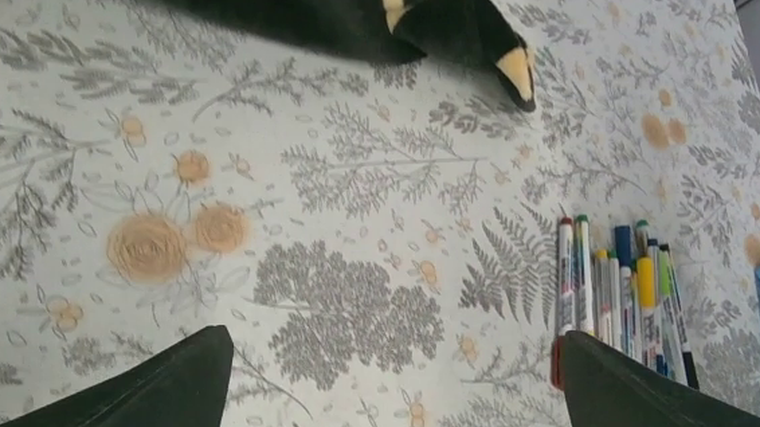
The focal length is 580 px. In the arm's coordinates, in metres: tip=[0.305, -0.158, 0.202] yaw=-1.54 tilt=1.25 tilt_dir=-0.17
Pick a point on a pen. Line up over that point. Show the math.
Pen: at (583, 281)
Where the gripper would land: (218, 399)
Offset right in the picture ≈ 0.280 m
Offset up in the picture ≈ 0.106 m
Picture right, in the arm's axes = (cos(yaw), sin(yaw)) = (cos(-1.54), sin(-1.54)) = (0.031, -1.000)
Picture up, in the arm's axes = (-sin(yaw), cos(yaw)) = (1.000, 0.031)
Move = offset right * picture right + offset up * picture up = 0.280 * (0.031, -1.000) + 0.106 * (1.000, 0.031) = (0.115, -0.277) m
New position = tip + move = (0.305, -0.158) + (0.115, -0.277) = (0.420, -0.435) m
Length of the move = sqrt(0.115^2 + (-0.277)^2) = 0.300 m
Lined up already (within 0.02 m)? 0.300 >= 0.02, so no
